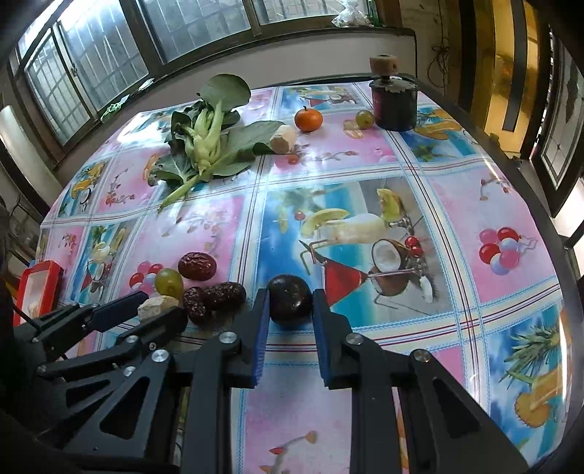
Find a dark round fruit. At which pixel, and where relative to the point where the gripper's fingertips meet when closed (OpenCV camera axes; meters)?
(290, 299), offset (-0.001, -0.008, -0.022)

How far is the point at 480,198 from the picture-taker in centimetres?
13.1

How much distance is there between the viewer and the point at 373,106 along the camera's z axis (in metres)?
0.21

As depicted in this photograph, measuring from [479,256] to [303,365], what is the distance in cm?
13.2

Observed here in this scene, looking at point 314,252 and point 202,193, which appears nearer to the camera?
point 314,252

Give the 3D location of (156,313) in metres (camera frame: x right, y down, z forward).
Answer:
(-0.084, 0.046, 0.120)

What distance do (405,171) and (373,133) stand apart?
0.07 meters

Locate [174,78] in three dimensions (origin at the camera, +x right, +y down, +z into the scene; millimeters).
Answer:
(-570, -801, 786)

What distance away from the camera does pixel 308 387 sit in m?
0.10

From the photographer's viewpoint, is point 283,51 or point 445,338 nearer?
point 445,338

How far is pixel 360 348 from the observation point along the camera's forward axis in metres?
0.07

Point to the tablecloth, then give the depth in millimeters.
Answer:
[475,182], 141 millimeters

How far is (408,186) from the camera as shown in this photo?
0.16m

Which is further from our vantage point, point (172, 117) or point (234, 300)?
point (172, 117)

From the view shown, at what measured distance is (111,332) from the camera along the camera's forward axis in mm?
139

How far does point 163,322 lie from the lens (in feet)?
0.36

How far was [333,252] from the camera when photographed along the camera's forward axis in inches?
5.59

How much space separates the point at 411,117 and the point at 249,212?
205 millimetres

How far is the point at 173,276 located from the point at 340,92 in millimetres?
344
